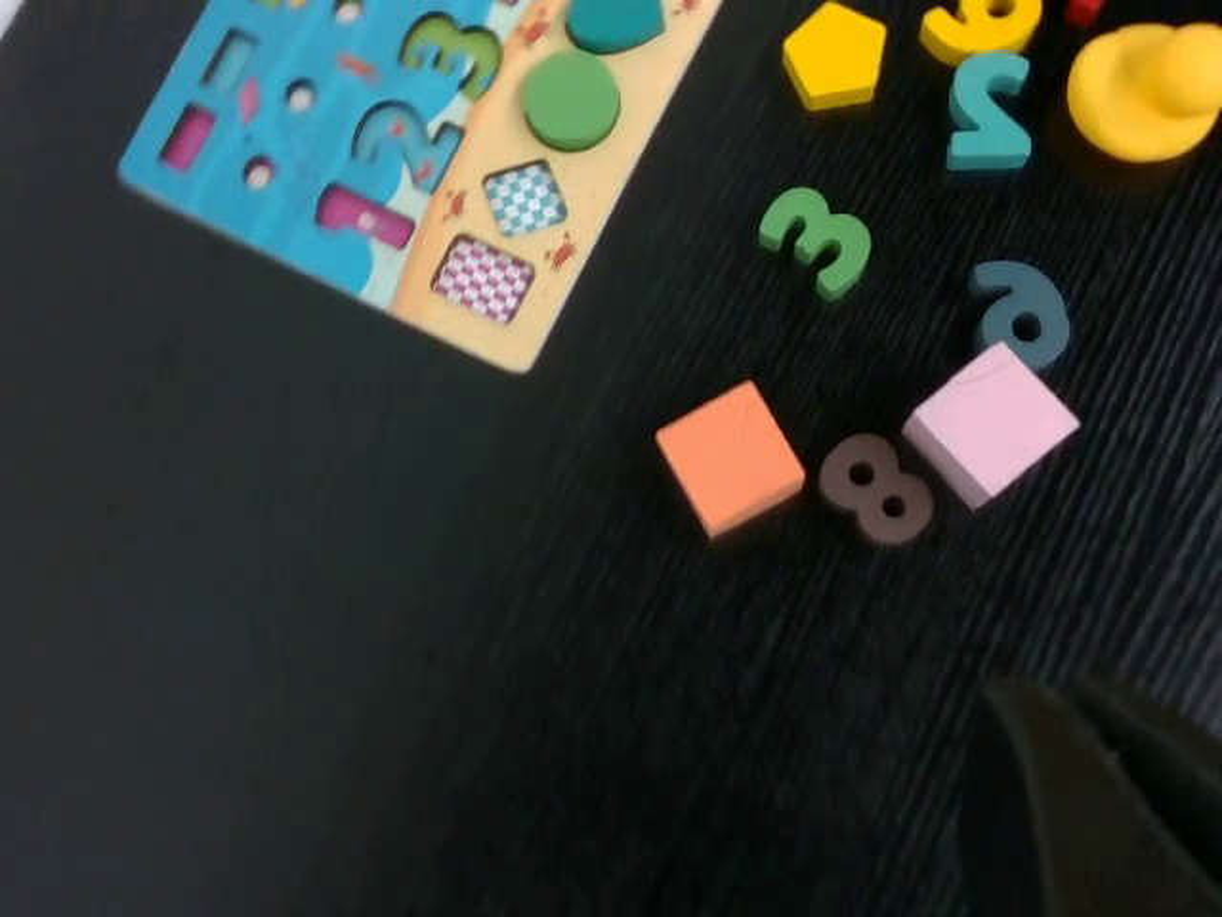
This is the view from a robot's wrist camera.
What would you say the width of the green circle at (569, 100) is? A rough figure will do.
4 cm.

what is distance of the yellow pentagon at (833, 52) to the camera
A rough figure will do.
43 cm.

